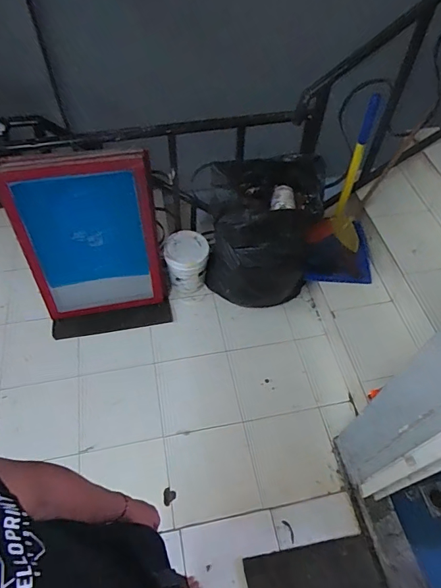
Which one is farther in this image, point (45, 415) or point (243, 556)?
point (45, 415)

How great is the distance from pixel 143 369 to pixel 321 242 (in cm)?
97.4

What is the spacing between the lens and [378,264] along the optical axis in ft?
5.851

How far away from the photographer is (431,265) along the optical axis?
164.2cm

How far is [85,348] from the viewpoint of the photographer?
186.8 cm

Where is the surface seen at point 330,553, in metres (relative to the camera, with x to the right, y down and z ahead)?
(0.373, 0.885, 1.379)

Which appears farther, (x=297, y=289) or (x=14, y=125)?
(x=297, y=289)

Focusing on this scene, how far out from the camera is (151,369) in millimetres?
1808

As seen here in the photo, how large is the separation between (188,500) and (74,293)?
990 millimetres

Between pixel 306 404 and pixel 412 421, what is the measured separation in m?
0.713

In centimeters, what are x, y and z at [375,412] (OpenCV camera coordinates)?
(45.0, 34.3, 117.4)

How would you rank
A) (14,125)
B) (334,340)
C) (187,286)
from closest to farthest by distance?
(14,125)
(334,340)
(187,286)

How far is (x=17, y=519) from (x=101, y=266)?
154.5 centimetres

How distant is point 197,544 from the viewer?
1.387 metres

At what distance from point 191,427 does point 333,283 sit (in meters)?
0.885

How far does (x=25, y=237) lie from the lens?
1607 millimetres

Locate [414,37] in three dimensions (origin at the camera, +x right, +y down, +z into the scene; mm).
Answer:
(637, -843, 1330)

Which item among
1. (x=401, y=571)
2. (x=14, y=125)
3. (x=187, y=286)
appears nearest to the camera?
(x=401, y=571)

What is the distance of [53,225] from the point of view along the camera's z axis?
63.13 inches

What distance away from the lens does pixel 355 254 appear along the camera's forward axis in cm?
183.0

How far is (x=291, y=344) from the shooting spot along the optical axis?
1845 mm

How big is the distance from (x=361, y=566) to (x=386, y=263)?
1.139 meters

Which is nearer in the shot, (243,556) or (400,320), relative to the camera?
(243,556)
